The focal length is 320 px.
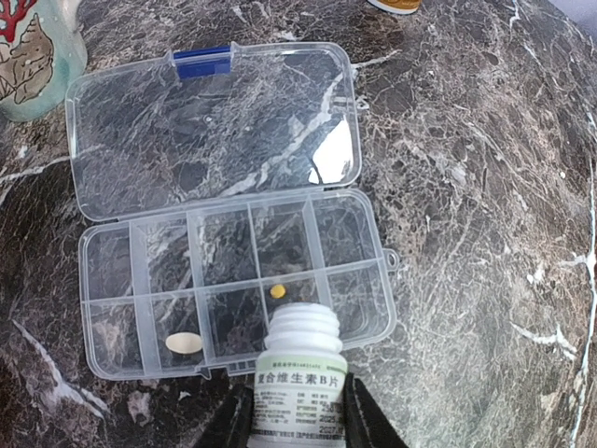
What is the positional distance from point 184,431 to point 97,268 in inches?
3.31

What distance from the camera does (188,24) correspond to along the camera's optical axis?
0.181 metres

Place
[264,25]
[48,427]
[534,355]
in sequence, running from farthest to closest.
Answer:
[264,25], [534,355], [48,427]

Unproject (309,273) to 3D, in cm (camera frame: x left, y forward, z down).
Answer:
(-0.8, 13.9, 2.1)

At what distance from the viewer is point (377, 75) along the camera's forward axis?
7.07 inches

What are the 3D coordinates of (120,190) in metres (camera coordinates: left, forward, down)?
(0.084, 0.144, -0.017)

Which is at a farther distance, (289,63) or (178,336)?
(289,63)

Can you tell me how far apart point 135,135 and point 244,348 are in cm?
12.1

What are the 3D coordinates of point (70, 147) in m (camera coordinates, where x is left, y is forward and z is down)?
(0.124, 0.148, -0.044)

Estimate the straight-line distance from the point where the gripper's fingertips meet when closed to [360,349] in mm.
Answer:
49

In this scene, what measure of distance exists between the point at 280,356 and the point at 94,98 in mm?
178

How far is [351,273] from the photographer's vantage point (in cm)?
14.1

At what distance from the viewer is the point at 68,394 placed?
11.2cm

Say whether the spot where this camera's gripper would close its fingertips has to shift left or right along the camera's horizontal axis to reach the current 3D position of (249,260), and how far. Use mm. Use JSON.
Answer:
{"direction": "left", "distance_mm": 20}

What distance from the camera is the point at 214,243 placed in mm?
140

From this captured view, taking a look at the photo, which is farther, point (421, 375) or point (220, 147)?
point (220, 147)

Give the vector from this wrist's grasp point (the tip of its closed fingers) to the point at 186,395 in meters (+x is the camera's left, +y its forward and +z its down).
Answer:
(0.047, 0.028, 0.019)

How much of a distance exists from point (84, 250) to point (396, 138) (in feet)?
0.566

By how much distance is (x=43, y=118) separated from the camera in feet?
0.499

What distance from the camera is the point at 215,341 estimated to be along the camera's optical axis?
12.8cm

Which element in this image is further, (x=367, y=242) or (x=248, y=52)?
(x=248, y=52)

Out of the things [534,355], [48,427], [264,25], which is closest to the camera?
[48,427]

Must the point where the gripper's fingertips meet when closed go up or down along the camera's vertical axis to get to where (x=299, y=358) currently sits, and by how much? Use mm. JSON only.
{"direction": "up", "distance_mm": 17}

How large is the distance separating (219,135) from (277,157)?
3.2 cm

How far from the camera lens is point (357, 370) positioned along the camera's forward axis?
13.0 centimetres

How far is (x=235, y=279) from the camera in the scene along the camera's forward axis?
0.136m

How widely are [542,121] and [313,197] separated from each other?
0.204 m
